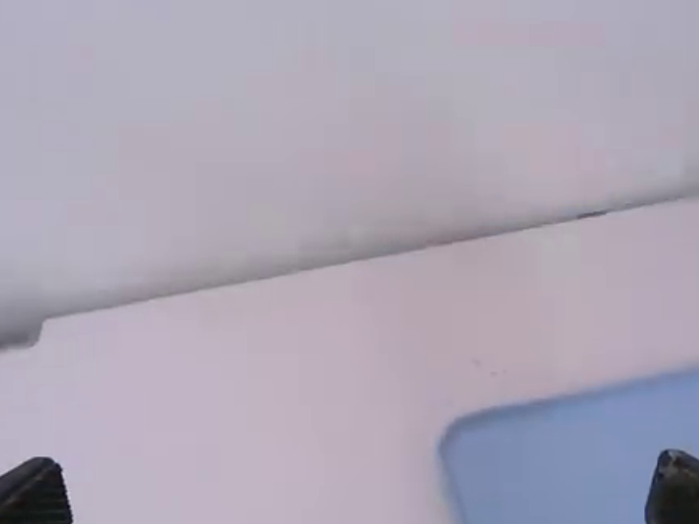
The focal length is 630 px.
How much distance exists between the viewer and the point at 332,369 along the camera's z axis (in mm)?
518

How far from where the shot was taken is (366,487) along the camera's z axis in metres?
0.437

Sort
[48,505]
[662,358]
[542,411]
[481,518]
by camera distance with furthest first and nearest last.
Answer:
[662,358], [542,411], [481,518], [48,505]

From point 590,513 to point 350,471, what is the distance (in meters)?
0.162

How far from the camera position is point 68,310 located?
0.619 m

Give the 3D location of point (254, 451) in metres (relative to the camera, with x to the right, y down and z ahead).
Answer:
(-0.071, 0.140, 0.467)

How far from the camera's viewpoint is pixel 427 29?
49.3 cm

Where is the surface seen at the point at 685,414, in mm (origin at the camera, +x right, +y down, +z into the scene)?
(243, 110, 451)

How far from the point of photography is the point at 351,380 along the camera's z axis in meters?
0.508

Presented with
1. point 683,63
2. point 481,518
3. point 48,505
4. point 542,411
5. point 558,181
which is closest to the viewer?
point 48,505

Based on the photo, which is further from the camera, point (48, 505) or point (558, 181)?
point (558, 181)

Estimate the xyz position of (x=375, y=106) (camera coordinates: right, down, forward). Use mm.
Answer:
(22, -131, 530)

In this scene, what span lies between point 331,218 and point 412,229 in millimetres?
85

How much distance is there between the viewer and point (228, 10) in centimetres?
45.9

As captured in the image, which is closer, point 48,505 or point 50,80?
point 48,505

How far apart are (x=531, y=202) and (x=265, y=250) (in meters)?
0.268

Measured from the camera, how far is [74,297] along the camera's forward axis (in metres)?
0.610

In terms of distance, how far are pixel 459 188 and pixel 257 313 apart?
8.80 inches

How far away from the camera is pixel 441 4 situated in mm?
481

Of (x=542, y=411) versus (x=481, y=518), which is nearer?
(x=481, y=518)

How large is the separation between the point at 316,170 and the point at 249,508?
28.6 cm

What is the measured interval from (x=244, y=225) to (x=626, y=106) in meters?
0.367

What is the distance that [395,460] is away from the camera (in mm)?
451
